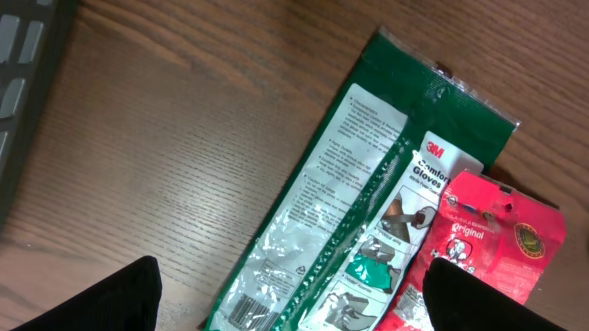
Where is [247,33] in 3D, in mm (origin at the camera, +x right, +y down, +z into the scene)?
(-35, -98, 239)

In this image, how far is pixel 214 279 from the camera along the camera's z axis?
285 millimetres

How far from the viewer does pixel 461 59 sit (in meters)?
0.25

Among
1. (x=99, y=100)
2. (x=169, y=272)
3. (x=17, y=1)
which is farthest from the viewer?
(x=169, y=272)

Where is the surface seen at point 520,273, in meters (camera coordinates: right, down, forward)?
(0.176, 0.084, 0.254)

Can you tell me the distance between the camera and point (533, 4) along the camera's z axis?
0.801ft

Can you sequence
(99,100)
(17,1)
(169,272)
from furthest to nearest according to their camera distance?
(169,272) → (99,100) → (17,1)

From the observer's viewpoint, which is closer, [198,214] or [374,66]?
[374,66]

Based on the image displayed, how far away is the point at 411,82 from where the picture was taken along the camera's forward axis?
25.0 centimetres

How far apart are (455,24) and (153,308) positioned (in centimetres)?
26.8

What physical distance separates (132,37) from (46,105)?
0.282 ft

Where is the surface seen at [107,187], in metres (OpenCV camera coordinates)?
(-0.152, 0.018, 0.262)

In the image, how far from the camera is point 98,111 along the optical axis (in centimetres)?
24.7

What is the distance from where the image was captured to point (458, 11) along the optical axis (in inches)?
9.56

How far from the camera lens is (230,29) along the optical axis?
0.781 feet

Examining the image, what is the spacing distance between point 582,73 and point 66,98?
40.5 centimetres

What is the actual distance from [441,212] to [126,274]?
9.38 inches

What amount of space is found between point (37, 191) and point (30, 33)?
138 millimetres

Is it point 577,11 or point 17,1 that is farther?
point 577,11

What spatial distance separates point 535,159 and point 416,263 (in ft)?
0.44

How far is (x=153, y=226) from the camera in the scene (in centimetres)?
27.1

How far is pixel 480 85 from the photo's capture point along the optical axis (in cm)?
25.6

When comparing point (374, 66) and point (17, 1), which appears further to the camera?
point (374, 66)
